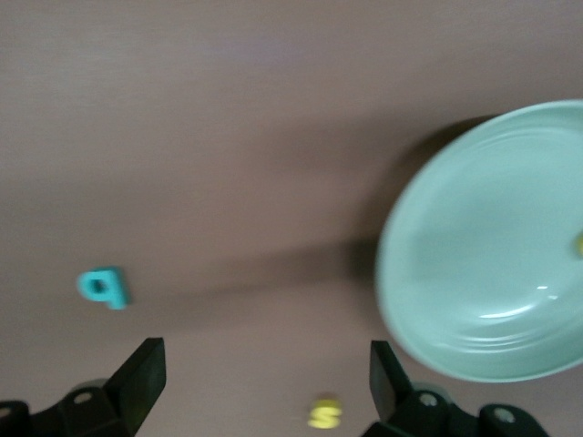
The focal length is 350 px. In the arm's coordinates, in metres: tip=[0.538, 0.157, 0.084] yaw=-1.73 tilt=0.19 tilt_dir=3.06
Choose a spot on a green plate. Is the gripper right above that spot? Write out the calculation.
Green plate: at (480, 261)
Where the gripper would land: (274, 265)
Error right in the picture ≈ 0.146 m
Error up in the picture ≈ 0.001 m
Picture right, in the arm's axes = (cos(yaw), sin(yaw)) = (cos(-1.73), sin(-1.73)) = (-0.159, -0.987)
Picture up, in the arm's axes = (-sin(yaw), cos(yaw)) = (0.987, -0.159)
Move = error right · picture right + error up · picture up = 0.146 · (-0.159, -0.987) + 0.001 · (0.987, -0.159) = (-0.022, -0.144) m
New position = tip + move = (0.538, 0.157) + (-0.022, -0.144) = (0.516, 0.013) m
Distance to move = √((-0.022)² + (-0.144)²) = 0.146 m
Lined up (within 0.02 m)? 0.146 ≥ 0.02, so no
